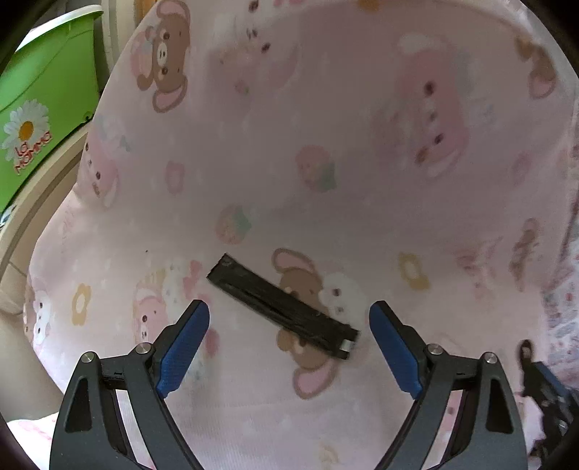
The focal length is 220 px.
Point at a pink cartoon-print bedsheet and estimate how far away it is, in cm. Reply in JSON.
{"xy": [290, 145], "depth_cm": 12.8}
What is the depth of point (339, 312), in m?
0.134
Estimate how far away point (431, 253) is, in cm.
15.9
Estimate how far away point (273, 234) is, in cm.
16.3
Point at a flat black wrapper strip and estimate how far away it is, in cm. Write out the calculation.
Pixel: (280, 306)
Edge pixels: (274, 323), (291, 293)
Size in the image = √((291 − 274)² + (323 − 293)²) = 34 px
Physical size ≈ 2.1 cm
Depth = focal length × physical size / size in the image = 220 × 2.1 / 34 = 13.6 cm
